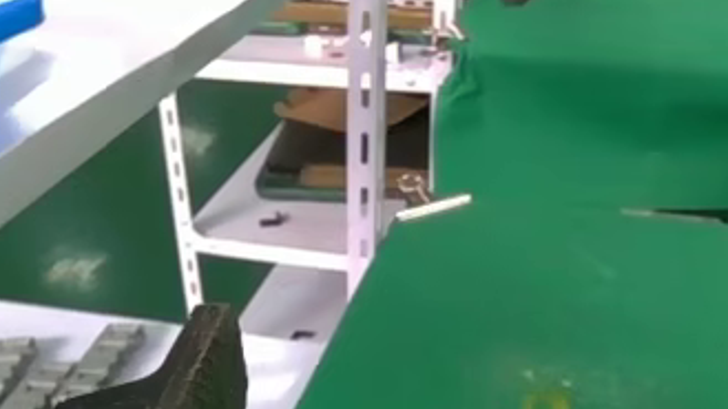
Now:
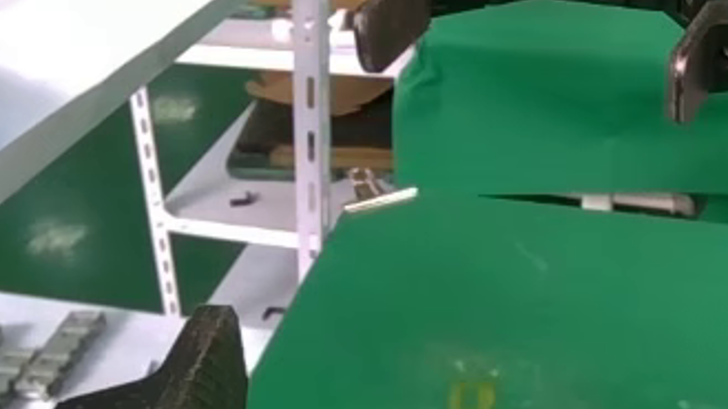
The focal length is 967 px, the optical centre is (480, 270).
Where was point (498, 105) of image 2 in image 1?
[541, 117]
